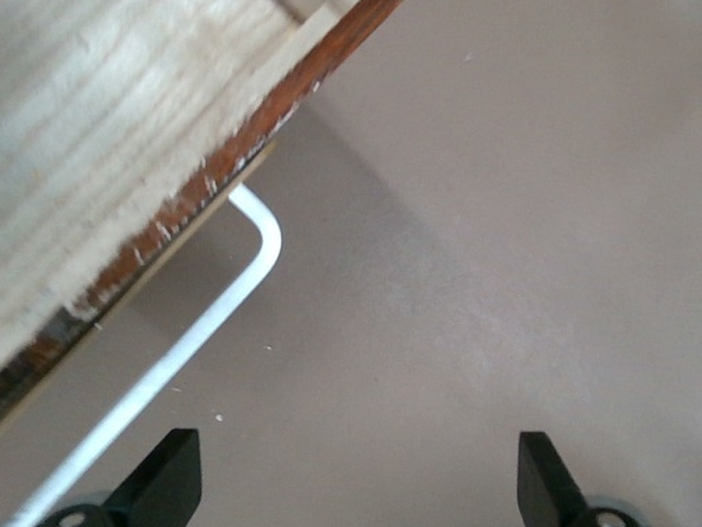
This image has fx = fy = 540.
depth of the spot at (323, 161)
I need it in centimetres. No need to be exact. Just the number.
35
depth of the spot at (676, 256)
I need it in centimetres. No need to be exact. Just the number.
41
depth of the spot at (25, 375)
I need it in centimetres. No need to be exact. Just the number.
16
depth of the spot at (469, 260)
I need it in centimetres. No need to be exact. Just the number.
38
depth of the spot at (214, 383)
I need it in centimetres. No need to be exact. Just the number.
35
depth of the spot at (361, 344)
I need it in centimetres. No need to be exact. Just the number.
37
